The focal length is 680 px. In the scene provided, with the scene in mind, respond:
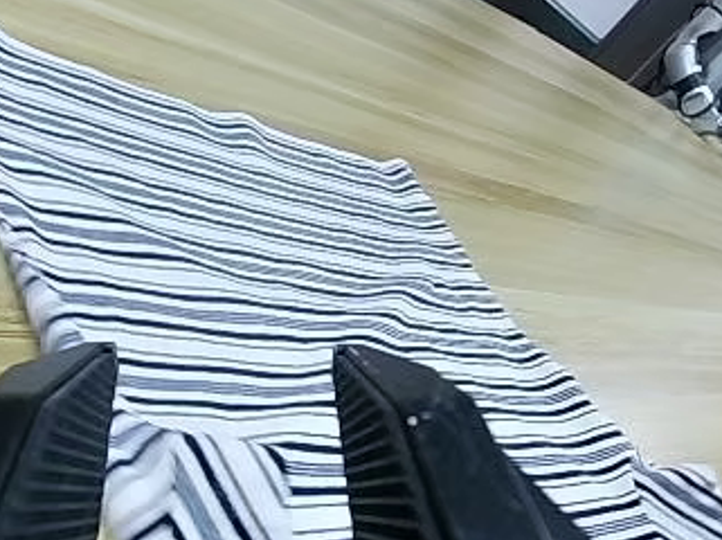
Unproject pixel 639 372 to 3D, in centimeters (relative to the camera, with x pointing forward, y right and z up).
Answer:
(47.2, 17.6, -6.7)

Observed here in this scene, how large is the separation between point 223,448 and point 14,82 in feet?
0.613

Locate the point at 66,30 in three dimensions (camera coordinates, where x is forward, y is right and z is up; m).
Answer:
(0.341, -0.151, 0.123)

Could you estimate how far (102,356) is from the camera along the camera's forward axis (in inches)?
3.48

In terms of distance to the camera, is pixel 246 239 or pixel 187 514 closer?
pixel 187 514

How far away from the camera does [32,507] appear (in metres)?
0.060

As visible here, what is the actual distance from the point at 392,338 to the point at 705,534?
18.7 centimetres

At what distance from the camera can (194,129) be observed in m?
0.349

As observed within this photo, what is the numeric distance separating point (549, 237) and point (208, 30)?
0.978 ft

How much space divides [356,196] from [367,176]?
3.6 centimetres

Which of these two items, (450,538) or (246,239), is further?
(246,239)

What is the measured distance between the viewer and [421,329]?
0.347 metres

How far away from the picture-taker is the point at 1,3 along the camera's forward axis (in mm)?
320

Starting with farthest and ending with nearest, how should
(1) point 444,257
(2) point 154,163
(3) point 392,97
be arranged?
1. (3) point 392,97
2. (1) point 444,257
3. (2) point 154,163

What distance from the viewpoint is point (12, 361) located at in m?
0.190

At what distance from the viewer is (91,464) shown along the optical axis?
81mm

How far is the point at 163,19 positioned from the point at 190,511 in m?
0.327

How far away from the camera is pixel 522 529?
6.2cm

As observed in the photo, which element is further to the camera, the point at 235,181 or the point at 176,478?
the point at 235,181

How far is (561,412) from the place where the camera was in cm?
37.0

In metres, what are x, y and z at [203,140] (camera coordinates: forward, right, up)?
(0.345, -0.080, 0.066)

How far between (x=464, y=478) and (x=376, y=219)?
13.43 inches

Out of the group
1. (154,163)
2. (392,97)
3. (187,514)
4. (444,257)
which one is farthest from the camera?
(392,97)
